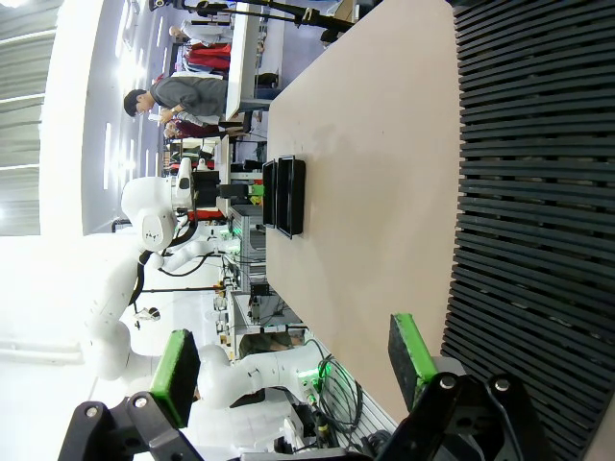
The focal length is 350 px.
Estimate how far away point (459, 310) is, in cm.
29.7
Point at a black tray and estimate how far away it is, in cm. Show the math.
Pixel: (291, 168)
Endpoints: (290, 156), (290, 237)
Apparent size = 237 − 156 = 81 px
Real size ≈ 19.3 cm
Depth = focal length × real size ÷ apparent size = 350 × 19.3 ÷ 81 = 83.4 cm
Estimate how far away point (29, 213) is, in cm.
351.8
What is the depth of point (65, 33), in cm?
317.0
